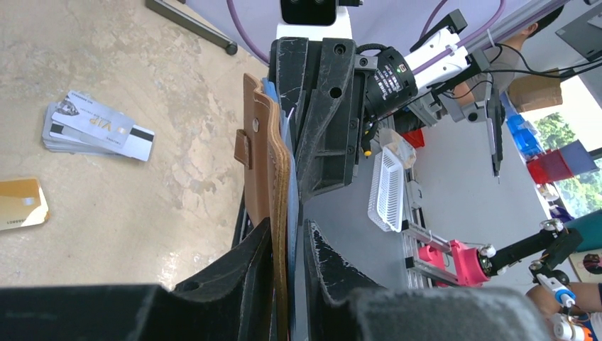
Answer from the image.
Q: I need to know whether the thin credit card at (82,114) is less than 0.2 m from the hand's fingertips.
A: no
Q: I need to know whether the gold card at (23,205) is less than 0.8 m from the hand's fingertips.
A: yes
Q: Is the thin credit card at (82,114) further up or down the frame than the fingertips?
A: up
